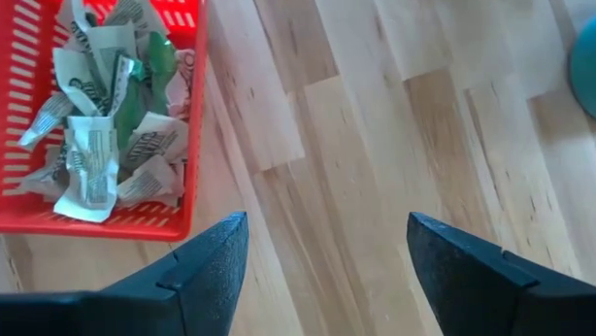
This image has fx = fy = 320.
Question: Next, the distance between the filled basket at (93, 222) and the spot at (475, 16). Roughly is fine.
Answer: about 303 millimetres

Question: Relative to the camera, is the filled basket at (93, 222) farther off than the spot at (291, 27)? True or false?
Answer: false

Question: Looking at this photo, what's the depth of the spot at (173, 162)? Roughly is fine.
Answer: about 206 millimetres

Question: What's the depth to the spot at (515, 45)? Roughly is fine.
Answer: about 247 millimetres

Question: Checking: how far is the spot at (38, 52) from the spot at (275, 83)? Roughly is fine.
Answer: about 149 millimetres

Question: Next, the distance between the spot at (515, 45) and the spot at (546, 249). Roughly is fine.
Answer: about 163 millimetres

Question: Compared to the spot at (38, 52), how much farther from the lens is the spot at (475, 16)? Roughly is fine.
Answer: about 49 millimetres

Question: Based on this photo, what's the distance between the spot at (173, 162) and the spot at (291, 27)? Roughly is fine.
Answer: about 131 millimetres

